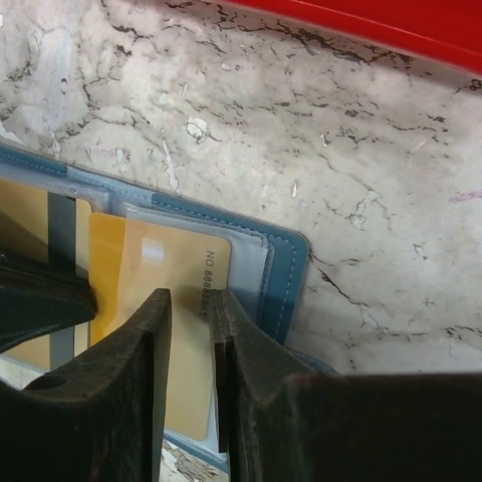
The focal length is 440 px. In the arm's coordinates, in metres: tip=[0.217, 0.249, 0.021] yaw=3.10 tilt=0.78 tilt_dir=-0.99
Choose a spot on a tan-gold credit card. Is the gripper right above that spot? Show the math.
Tan-gold credit card: at (148, 256)
Going straight down, the gripper lands at: (199, 292)
Error right in the picture ≈ -0.019 m
Error up in the picture ≈ 0.011 m
Picture right, in the arm's axes = (cos(yaw), sin(yaw)) = (cos(3.10), sin(3.10)) = (-0.999, 0.042)
Picture up, in the arm's axes = (-sin(yaw), cos(yaw)) = (-0.042, -0.999)
Move = error right × picture right + error up × picture up = -0.019 × (-0.999, 0.042) + 0.011 × (-0.042, -0.999) = (0.019, -0.012) m
New position = tip + move = (0.217, 0.249) + (0.019, -0.012) = (0.236, 0.237) m
Length of the move = √(0.019² + (-0.012)²) = 0.022 m
Lined up (within 0.02 m)? 0.022 ≥ 0.02, so no
